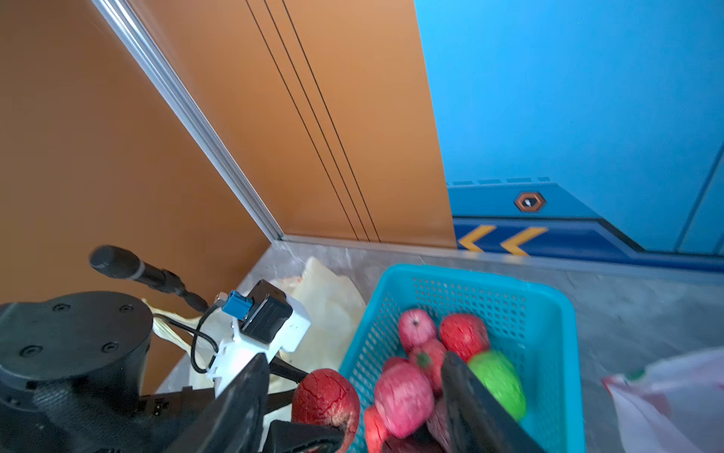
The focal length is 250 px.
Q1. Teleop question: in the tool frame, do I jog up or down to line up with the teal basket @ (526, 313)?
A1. down

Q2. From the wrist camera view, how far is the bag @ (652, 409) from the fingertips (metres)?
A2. 0.333

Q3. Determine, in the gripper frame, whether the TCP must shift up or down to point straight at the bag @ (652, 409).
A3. down

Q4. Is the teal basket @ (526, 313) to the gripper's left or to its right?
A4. right

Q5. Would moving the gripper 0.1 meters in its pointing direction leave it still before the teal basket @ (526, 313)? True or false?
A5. True

